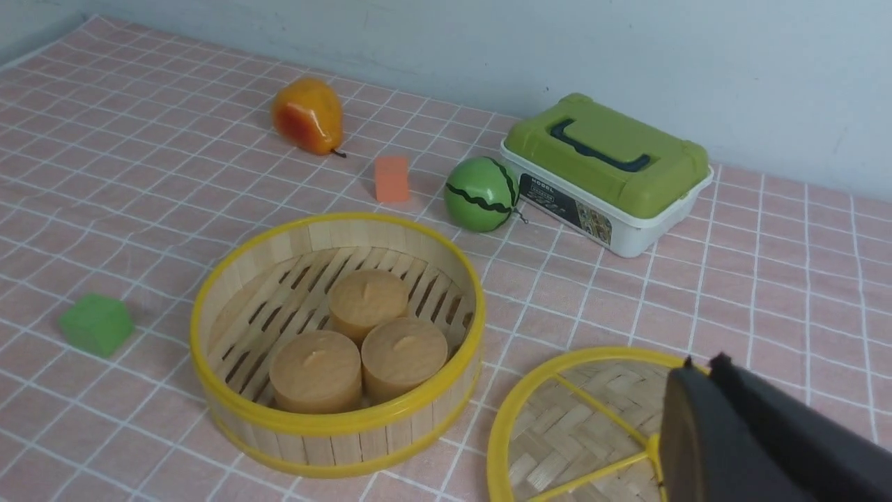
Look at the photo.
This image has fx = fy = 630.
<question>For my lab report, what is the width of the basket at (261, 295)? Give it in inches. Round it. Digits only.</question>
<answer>8</answer>
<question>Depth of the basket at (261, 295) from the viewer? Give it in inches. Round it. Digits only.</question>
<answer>21</answer>
